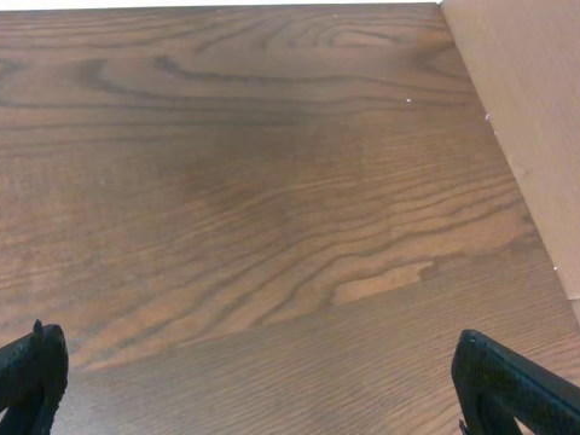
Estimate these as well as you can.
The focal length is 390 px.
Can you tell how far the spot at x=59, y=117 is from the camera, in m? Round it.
0.35
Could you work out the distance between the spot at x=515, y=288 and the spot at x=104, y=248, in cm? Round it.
43
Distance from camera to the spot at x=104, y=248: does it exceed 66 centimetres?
no
